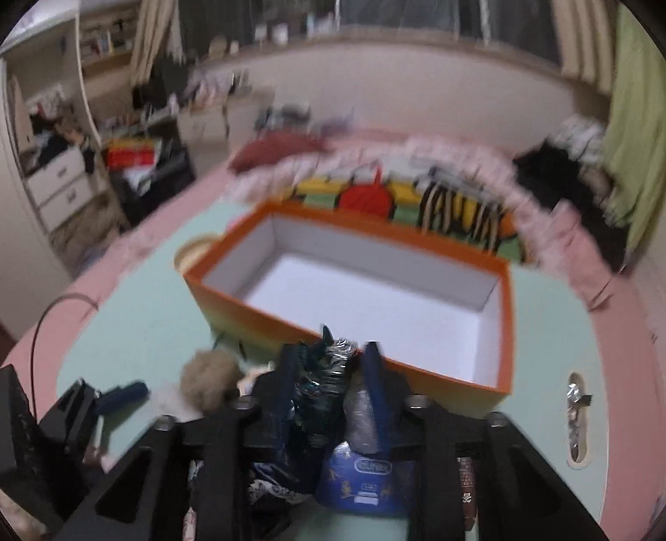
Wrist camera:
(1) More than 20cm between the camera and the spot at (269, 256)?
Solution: Yes.
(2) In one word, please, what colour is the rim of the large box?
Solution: Orange
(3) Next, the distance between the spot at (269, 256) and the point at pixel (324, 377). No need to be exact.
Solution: 21cm.
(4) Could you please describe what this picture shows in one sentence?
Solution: A black gripper is over a pale green table on a bed in a cluttered bedroom, with an empty open box with an orange rim and several small items on the table.
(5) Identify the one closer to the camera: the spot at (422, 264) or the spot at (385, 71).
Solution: The spot at (422, 264).
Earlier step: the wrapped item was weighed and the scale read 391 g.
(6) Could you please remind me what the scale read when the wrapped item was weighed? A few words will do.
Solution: It read 391 g.
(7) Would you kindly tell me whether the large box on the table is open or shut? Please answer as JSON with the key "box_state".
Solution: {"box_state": "open"}
